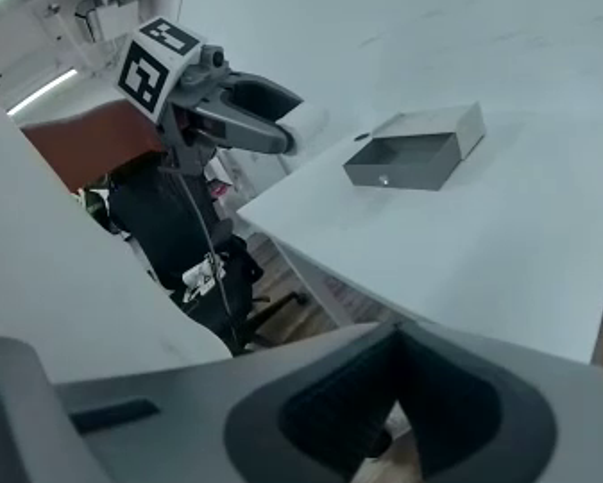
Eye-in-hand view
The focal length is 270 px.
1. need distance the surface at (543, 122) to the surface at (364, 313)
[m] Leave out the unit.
0.996
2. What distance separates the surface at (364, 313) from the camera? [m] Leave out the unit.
1.164
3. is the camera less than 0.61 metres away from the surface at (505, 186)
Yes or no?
Yes.
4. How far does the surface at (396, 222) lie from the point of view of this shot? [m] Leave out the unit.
0.397
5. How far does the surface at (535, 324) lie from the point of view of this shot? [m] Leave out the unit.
0.173
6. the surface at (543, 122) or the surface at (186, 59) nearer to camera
surface at (186, 59)
